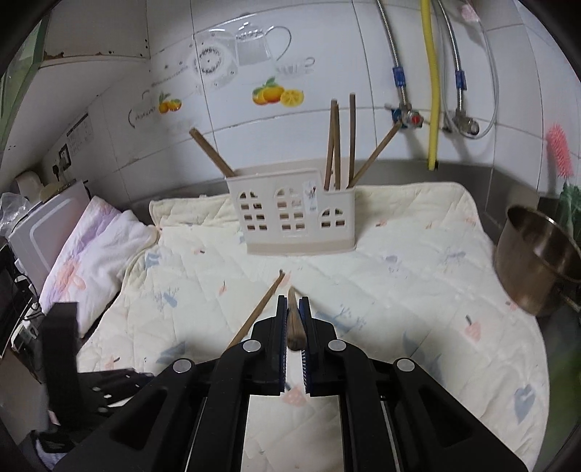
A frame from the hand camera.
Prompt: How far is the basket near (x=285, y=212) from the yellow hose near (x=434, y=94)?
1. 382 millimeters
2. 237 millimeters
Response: 1. 382 millimeters

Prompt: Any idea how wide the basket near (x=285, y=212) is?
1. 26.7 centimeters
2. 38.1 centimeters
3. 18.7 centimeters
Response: 3. 18.7 centimeters

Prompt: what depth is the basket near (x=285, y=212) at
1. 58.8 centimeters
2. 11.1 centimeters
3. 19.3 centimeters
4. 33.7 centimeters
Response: 4. 33.7 centimeters

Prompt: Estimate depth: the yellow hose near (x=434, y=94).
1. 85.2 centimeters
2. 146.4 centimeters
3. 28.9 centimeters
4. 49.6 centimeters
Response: 3. 28.9 centimeters

